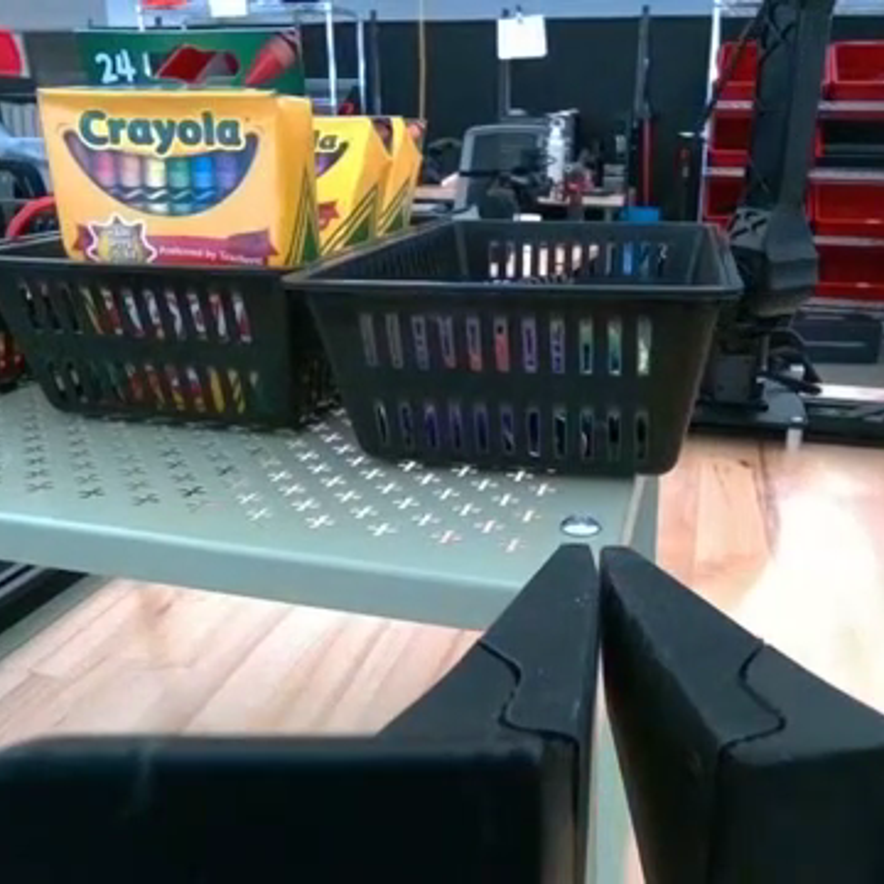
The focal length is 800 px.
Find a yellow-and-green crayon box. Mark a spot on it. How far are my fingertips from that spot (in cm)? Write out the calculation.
Where the fingertips would meet: pixel (600, 589), depth ~ 11.0 cm
Yellow-and-green crayon box: pixel (180, 160), depth ~ 22.8 cm
Ahead = object depth - fingertip depth = 22.8 - 11.0 = 11.8 cm
Right of the fingertips ~ -11.0 cm
Down from the fingertips ~ -10.3 cm
Distance = sqrt(ahead**2 + right**2 + down**2) = sqrt(11.8**2 + (-11.0)**2 + (-10.3)**2) = 19.1 cm
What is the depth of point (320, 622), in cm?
41.9
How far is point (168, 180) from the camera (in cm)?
23.1
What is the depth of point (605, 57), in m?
3.832
